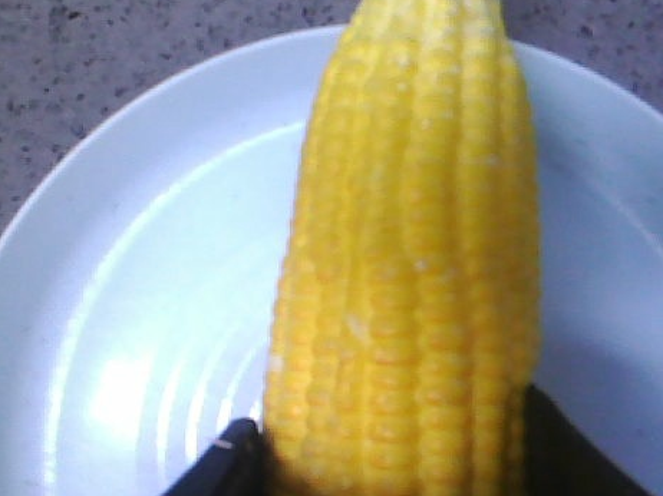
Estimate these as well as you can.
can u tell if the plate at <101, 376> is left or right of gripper left
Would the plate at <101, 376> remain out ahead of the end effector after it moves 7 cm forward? No.
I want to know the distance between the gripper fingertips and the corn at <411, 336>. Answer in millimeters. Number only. 27
